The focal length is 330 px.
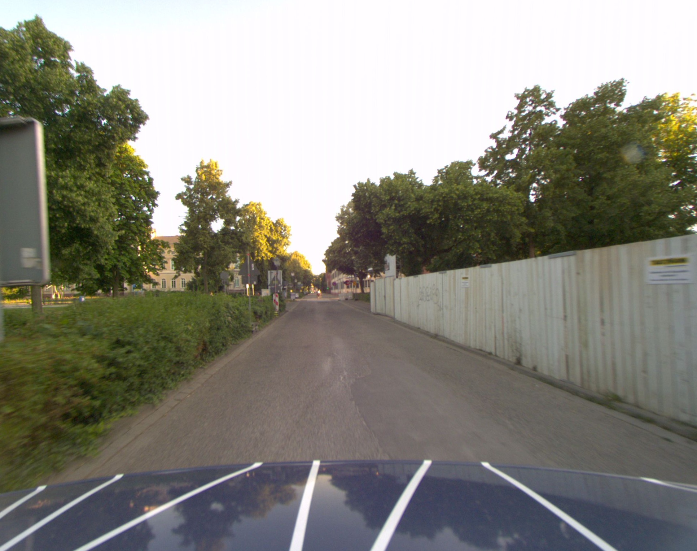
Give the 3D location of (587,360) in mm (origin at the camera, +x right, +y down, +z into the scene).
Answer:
(3318, 1209, 4910)

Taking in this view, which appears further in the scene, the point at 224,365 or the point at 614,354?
the point at 224,365

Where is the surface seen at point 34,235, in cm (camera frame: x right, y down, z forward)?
(-300, -38, 287)

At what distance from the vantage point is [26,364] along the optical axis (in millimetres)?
2727

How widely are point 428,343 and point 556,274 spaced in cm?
554

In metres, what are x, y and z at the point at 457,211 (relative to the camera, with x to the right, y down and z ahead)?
(5.90, -3.49, 19.16)

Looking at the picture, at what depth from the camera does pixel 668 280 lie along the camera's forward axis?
155 inches

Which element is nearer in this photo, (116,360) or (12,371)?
(12,371)

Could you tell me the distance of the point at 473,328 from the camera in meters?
8.34

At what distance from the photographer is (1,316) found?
6.12 meters

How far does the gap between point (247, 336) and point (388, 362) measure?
5478 mm

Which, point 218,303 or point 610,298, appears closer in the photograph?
point 610,298

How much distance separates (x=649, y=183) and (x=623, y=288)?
22741mm

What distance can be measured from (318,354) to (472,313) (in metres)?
4.02

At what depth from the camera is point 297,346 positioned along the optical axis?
1000 cm

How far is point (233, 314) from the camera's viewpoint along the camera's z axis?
334 inches

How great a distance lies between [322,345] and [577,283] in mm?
6757

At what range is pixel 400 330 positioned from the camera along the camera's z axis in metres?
13.8

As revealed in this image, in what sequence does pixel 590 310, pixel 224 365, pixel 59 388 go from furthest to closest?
pixel 224 365, pixel 590 310, pixel 59 388

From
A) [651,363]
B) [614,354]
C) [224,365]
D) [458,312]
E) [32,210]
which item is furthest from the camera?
[458,312]

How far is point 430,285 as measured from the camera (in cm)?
1137

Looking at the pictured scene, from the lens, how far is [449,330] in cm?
979

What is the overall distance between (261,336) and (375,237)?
16.5 m
